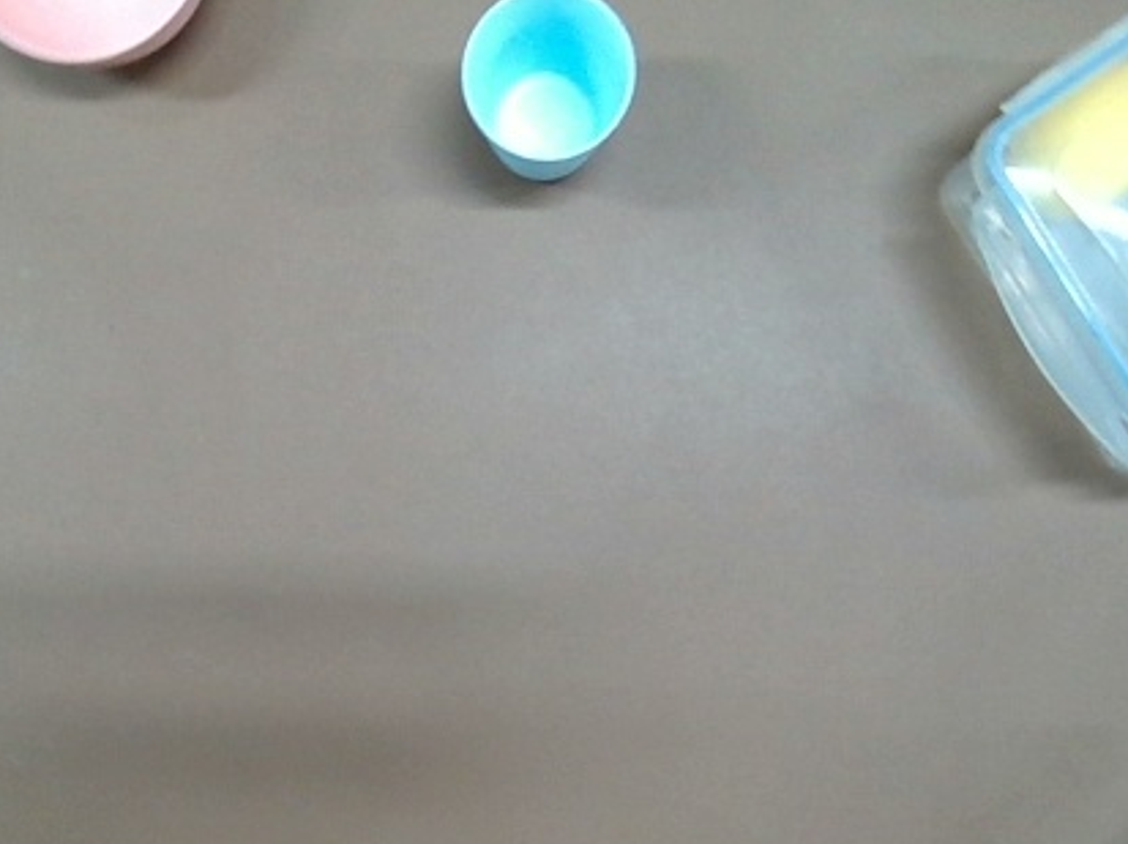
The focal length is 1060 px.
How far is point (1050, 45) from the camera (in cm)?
52.4
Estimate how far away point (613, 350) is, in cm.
55.8
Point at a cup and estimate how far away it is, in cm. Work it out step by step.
Location: (550, 66)
Opposite edges: (487, 134), (611, 11)
Size in pixels = √((611 - 487)² + (134 - 11)²) = 175 px
True size ≈ 8.4 cm
Distance from the camera = focal length · true size / size in pixels = 1060 · 8.4 / 175 = 50.9 cm
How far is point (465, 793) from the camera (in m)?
0.59
